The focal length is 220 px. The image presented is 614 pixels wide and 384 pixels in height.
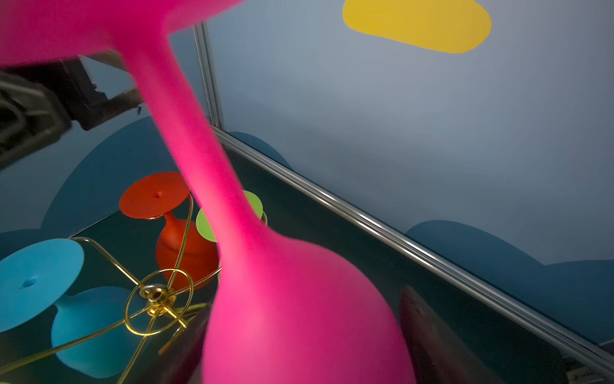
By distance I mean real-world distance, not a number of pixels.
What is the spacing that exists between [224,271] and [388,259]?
0.631 meters

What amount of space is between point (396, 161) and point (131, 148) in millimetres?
777

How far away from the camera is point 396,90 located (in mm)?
438

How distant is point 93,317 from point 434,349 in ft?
1.098

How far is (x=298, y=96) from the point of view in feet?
1.924

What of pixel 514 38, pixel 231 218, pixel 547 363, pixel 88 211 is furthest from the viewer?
pixel 88 211

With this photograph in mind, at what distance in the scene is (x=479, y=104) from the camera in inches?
14.71

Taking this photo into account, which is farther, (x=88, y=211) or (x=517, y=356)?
(x=88, y=211)

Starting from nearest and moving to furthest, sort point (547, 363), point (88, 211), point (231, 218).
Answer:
1. point (231, 218)
2. point (547, 363)
3. point (88, 211)

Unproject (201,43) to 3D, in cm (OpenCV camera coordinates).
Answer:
(-33.7, -44.5, 67.0)

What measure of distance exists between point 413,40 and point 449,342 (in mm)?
455

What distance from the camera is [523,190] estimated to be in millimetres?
406

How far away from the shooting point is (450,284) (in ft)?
1.935

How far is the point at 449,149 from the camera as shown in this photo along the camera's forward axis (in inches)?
17.40

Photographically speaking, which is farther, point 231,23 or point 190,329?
point 231,23

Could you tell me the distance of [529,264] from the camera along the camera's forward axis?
0.474 metres

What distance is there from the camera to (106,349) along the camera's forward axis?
0.873ft

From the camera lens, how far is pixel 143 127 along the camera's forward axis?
0.673m

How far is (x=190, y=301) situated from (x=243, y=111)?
75.4cm

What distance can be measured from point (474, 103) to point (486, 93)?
2.1 centimetres

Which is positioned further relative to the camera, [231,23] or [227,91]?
[227,91]

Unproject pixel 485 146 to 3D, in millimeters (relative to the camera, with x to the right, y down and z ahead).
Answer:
(336, -80, 403)

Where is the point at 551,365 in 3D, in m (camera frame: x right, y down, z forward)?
(0.521, 0.346, 0.488)
